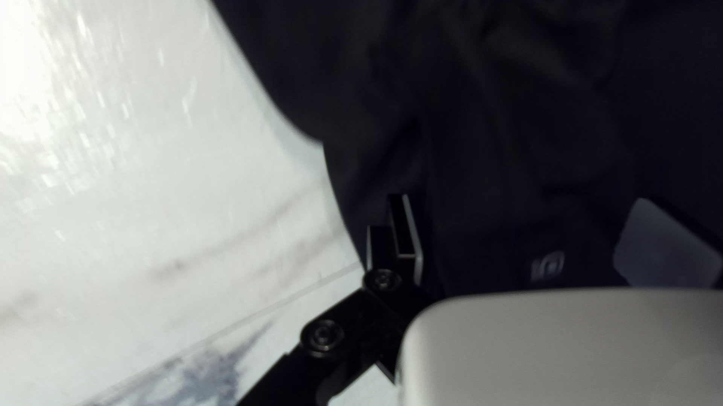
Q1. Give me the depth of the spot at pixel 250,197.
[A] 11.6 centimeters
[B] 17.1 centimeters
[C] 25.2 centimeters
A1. [B] 17.1 centimeters

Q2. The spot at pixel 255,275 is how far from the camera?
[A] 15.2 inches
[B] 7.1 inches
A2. [B] 7.1 inches

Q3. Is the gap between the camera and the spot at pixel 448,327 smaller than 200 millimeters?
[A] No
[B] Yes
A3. [B] Yes

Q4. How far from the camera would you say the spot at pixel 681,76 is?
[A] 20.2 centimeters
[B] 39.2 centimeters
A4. [A] 20.2 centimeters

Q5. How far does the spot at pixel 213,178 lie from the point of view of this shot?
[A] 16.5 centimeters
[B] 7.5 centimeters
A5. [A] 16.5 centimeters

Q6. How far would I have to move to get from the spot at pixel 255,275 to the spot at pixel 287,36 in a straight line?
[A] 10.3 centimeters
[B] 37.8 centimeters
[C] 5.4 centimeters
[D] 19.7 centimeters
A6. [A] 10.3 centimeters

